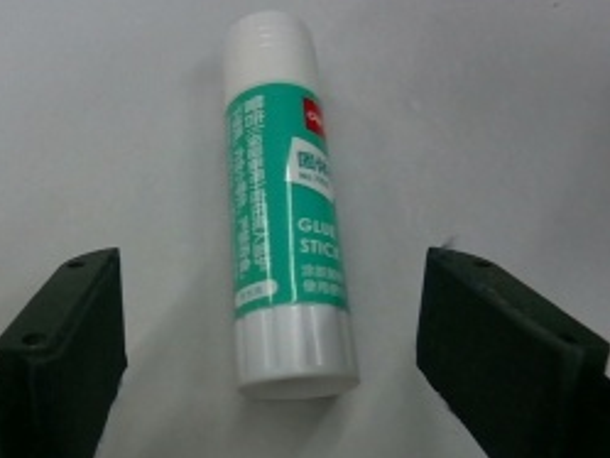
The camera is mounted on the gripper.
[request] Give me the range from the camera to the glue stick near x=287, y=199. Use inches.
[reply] Approx. 4.6 in
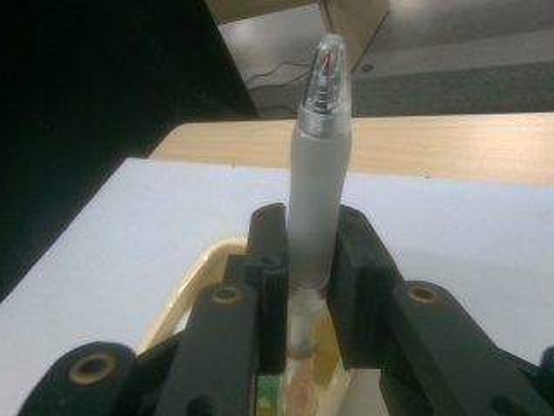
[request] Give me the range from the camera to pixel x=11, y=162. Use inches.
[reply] Approx. 39.7 in
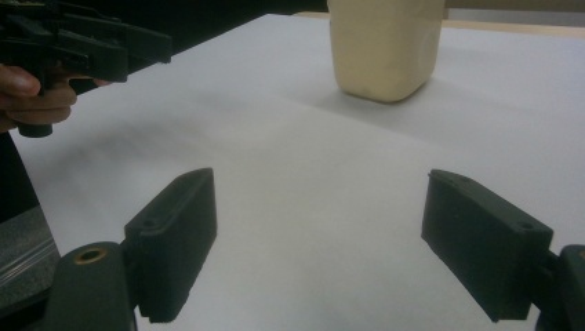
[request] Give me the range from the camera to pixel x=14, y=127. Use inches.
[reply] Approx. 10.4 in
